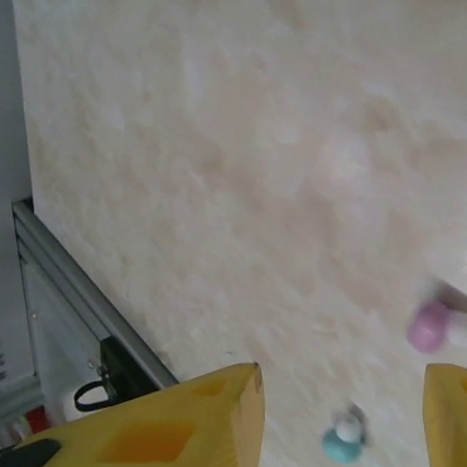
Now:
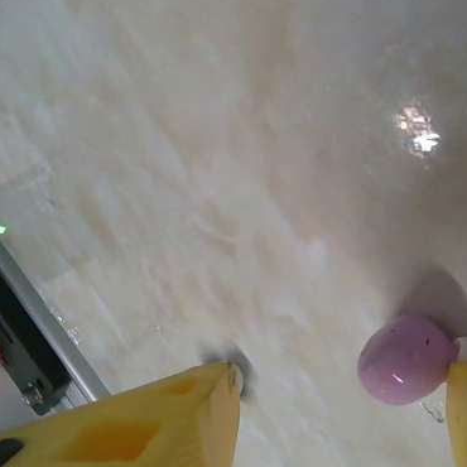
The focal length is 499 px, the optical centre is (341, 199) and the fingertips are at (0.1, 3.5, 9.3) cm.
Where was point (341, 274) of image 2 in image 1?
[388, 323]
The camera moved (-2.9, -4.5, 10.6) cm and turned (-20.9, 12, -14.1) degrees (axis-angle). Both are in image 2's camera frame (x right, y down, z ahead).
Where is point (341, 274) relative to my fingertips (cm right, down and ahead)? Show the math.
Match in image 1: (388, 323)
Lens distortion: small
Corrected for the turn = (388, 323) rotated by (20.9, -12, 14.1) degrees = (274, 134)
Parallax in y = 134 - 274 = -140 px
Pixels from centre = 134 - 199 = -65 px
Depth = (focal length * move down - pixels from centre * move ahead) / parallax = (499 * (-4.5) - (-65) * 10.6) / (-140) = (-2245.5 - (-689)) / (-140) = -1556.5 / (-140) = 11.1 cm
Right of the camera = (x - centre x) * depth / focal length = (341 - 341) * 11.1 / 499 = 0.0 cm
Down from the camera = (y - centre y) * depth / focal length = (274 - 199) * 11.1 / 499 = 1.7 cm
Offset = (right, down, depth) - fingertips = (0.0, 1.7, 11.1) - (0.1, 3.5, 9.3) = (-0.1, -1.8, 1.8) cm
Is that point where the fingertips would close? no
